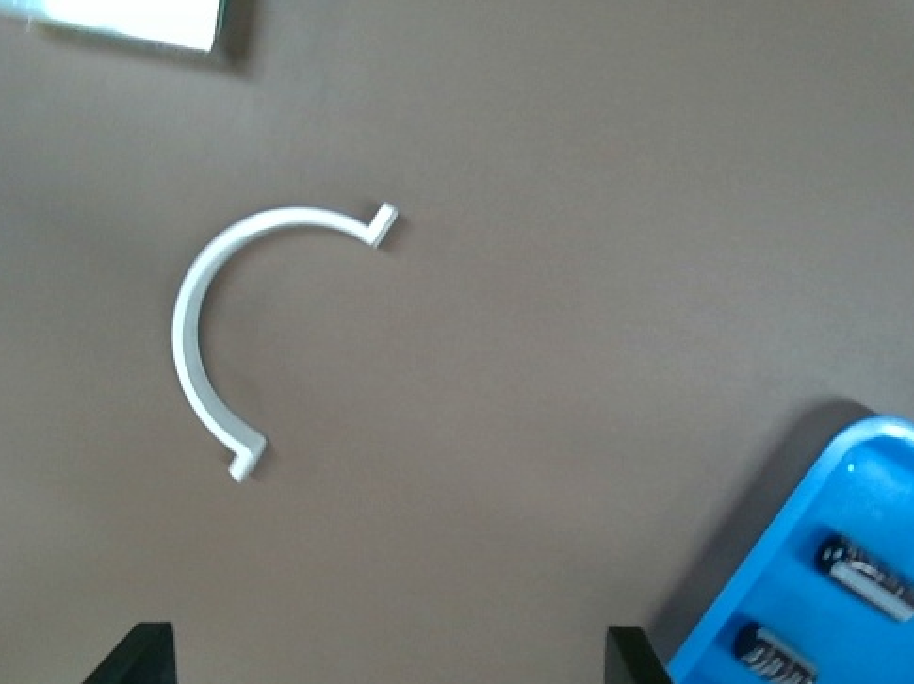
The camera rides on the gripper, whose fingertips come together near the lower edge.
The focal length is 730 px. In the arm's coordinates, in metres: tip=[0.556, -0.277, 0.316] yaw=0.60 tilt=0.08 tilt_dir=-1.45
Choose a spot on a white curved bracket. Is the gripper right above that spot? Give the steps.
White curved bracket: at (227, 426)
Spot straight below the gripper: (438, 405)
Gap right in the picture ≈ -0.136 m
Gap up in the picture ≈ -0.009 m
Picture right, in the arm's axes = (cos(yaw), sin(yaw)) = (cos(0.60), sin(0.60)) = (0.825, 0.565)
Picture up, in the arm's axes = (-sin(yaw), cos(yaw)) = (-0.565, 0.825)
Move = gap right × picture right + gap up × picture up = -0.136 × (0.825, 0.565) + (-0.009) × (-0.565, 0.825) = (-0.107, -0.084) m
Target = tip + move = (0.556, -0.277) + (-0.107, -0.084) = (0.449, -0.361) m
Distance to move = √((-0.107)² + (-0.084)²) = 0.136 m
Lined up (within 0.02 m)? 0.136 ≥ 0.02, so no
